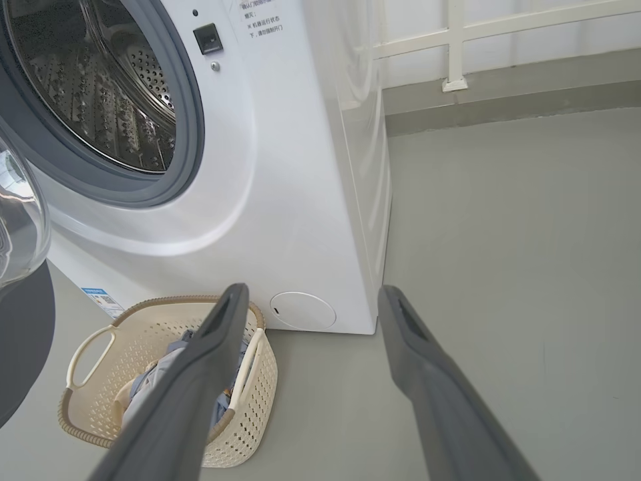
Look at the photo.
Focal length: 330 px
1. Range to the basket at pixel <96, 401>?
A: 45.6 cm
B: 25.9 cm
A
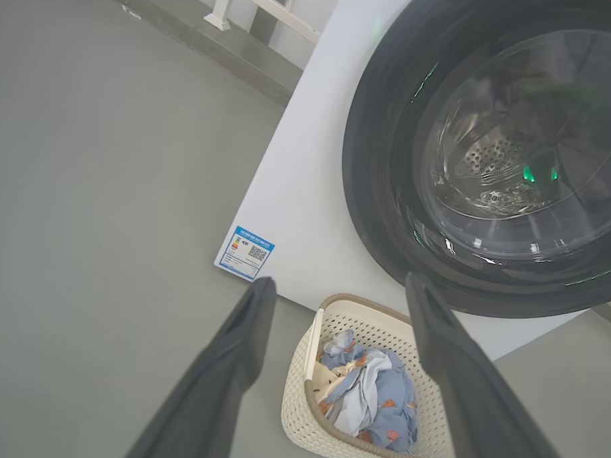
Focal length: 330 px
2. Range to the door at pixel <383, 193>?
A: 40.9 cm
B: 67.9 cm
A
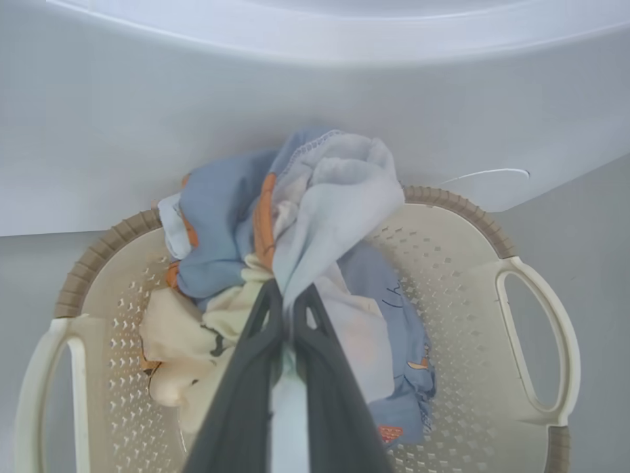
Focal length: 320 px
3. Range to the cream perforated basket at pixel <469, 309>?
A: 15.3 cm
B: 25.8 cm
B
